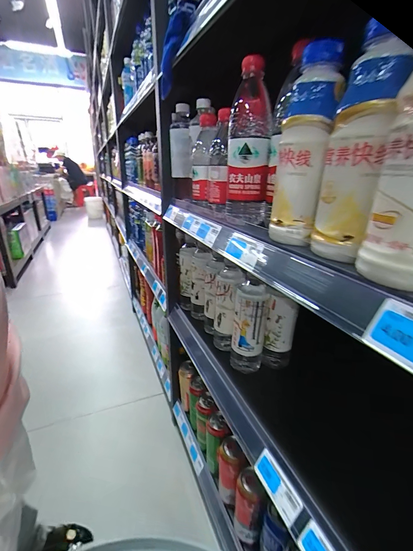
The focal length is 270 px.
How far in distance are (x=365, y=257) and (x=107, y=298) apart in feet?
5.510

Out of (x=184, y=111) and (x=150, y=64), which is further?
(x=150, y=64)

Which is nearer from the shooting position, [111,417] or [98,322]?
[111,417]

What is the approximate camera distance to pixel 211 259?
65.7 cm

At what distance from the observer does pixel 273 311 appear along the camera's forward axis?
0.501 m

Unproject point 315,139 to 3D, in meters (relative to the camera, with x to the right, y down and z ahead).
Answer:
(0.109, -0.136, 0.270)

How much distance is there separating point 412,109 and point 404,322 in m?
0.140

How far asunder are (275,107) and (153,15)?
0.326m

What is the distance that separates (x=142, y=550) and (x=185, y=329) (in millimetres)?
407

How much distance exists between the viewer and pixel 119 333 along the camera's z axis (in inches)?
57.37

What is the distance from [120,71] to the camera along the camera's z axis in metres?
1.019

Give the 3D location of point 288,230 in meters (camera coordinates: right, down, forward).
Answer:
(0.095, -0.052, 0.314)

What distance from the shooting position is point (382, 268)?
8.16 inches

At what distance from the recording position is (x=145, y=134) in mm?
981

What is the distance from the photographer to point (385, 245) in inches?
8.01

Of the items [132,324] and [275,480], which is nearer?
[275,480]

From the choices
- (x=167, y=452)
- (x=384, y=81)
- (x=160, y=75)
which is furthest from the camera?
(x=167, y=452)

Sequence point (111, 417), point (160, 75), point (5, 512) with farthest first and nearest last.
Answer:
point (111, 417), point (160, 75), point (5, 512)

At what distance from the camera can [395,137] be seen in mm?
189

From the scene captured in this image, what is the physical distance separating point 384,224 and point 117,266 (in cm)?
217.1

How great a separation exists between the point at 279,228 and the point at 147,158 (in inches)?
29.94

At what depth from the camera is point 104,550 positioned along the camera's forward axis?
36.3cm

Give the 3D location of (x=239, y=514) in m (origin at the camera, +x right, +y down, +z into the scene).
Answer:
(0.065, 0.469, 0.532)
